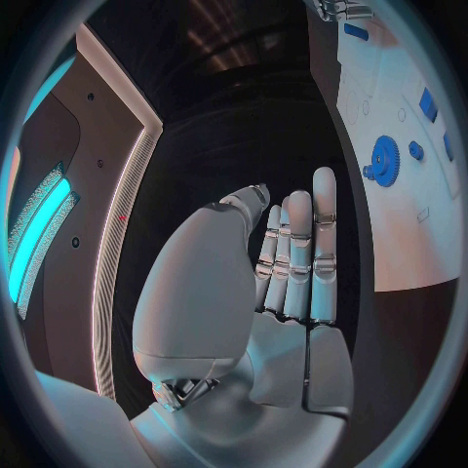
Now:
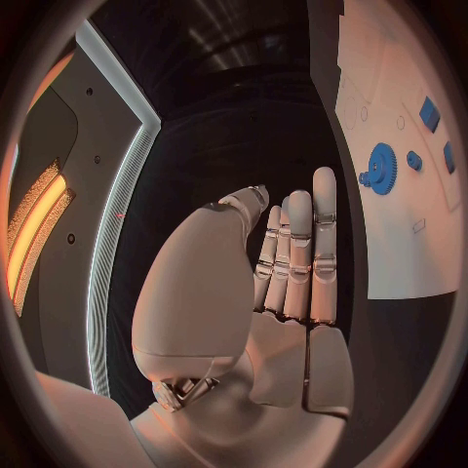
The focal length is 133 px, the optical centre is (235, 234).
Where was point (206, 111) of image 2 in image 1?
[207, 112]
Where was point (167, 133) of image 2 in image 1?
[169, 135]
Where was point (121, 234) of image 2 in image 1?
[125, 236]
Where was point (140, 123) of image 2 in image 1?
[142, 126]
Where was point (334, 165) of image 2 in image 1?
[338, 159]
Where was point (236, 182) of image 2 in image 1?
[239, 181]
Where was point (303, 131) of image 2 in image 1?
[305, 128]
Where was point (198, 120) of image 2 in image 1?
[199, 121]
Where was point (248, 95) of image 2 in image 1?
[248, 94]
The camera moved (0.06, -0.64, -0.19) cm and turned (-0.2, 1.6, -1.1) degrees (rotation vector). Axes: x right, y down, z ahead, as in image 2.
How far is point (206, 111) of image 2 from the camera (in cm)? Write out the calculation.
In image 1: (207, 112)
Lens distortion: too large to triangulate
Depth ≈ 108.1 cm
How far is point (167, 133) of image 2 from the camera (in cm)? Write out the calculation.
In image 1: (169, 135)
Lens distortion: too large to triangulate
Depth ≈ 125.3 cm
